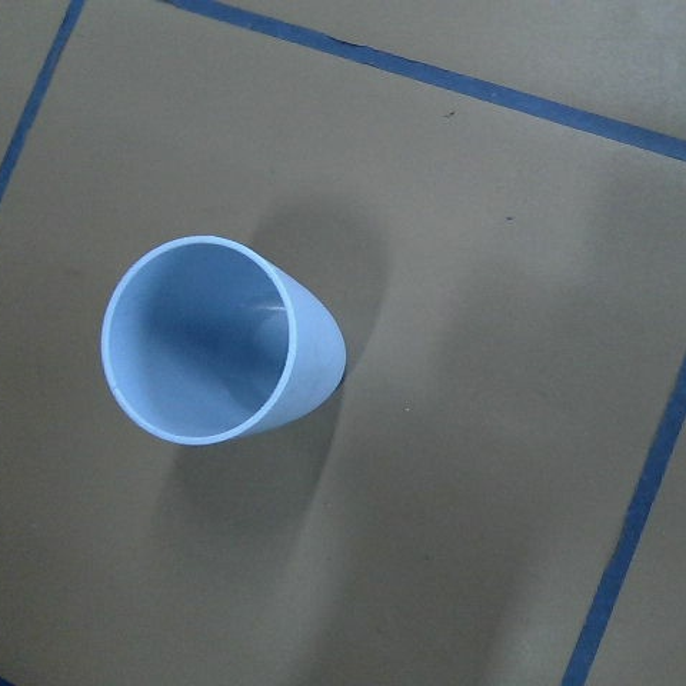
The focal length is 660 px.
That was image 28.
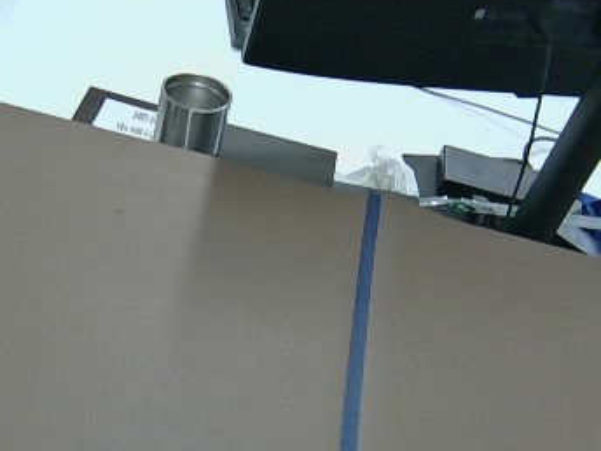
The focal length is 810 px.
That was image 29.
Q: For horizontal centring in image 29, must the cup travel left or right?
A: right
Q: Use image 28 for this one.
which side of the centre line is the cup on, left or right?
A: left
